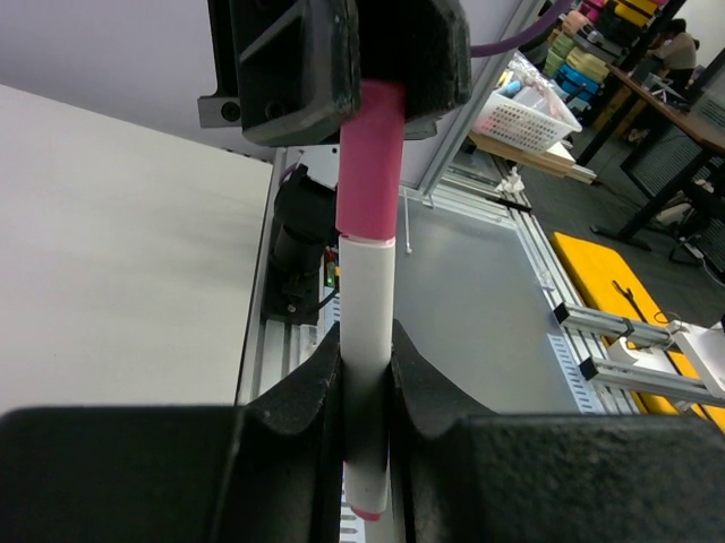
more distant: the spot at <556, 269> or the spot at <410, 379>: The spot at <556, 269>.
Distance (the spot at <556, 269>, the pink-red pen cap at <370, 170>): 87.9 centimetres.
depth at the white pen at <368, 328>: 10.2 centimetres.
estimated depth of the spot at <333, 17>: 6.9 centimetres.
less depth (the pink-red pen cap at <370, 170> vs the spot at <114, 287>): The pink-red pen cap at <370, 170>.
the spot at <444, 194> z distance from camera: 92.0 centimetres.
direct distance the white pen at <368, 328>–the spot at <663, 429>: 7.2 centimetres.
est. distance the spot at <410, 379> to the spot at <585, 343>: 75.0 centimetres.
